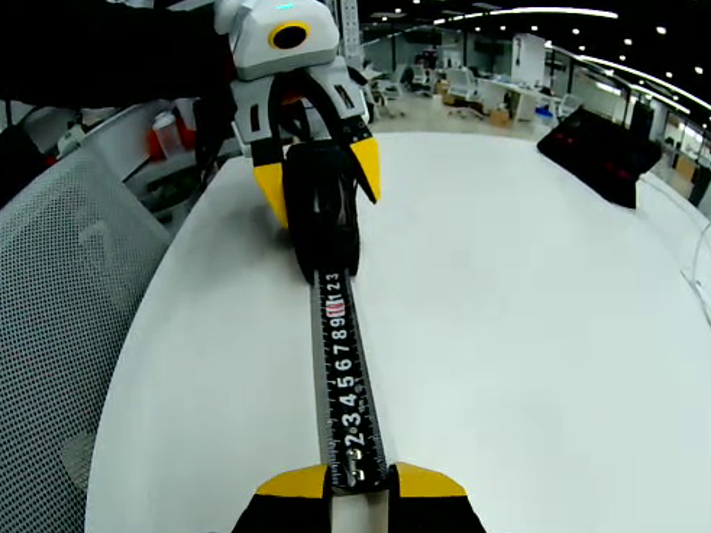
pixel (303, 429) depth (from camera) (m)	0.13
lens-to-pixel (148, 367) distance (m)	0.16
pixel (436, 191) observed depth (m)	0.31
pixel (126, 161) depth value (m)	0.93
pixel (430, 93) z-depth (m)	4.29
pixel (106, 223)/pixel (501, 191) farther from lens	pixel (501, 191)
